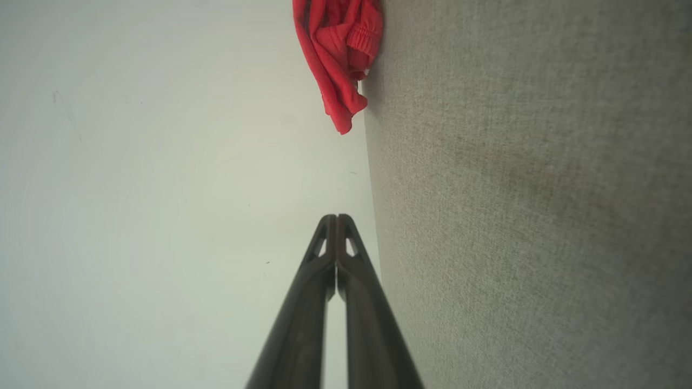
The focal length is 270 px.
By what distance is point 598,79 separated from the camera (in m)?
0.084

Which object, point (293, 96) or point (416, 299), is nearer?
point (416, 299)

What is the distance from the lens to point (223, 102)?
1.515ft

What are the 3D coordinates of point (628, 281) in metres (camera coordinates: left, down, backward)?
(-0.096, 0.030, -0.085)

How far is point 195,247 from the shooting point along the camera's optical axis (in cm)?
58.2

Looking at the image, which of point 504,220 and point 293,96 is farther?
point 293,96

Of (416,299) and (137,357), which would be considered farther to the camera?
(137,357)

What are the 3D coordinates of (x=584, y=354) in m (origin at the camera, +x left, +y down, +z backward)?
(-0.099, 0.066, -0.104)

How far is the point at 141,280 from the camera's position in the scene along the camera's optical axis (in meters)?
0.603

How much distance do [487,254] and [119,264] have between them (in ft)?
2.413

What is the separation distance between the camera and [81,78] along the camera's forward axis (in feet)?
1.385

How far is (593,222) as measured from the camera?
0.307 ft

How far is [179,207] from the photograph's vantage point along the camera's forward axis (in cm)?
53.5

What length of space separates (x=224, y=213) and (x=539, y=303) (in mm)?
550

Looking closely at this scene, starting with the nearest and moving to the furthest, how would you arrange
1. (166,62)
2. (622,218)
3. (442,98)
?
1. (622,218)
2. (442,98)
3. (166,62)

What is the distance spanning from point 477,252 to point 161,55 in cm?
52.2

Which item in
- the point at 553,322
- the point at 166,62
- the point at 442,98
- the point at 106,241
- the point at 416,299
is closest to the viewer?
the point at 553,322

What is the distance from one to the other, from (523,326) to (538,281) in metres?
0.031

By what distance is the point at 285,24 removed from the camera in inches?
16.88

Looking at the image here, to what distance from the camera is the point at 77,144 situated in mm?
463

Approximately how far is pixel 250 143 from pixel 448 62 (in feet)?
1.366

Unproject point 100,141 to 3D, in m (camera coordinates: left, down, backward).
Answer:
(0.444, -0.095, -0.467)

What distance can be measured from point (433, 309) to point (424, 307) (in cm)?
2.4
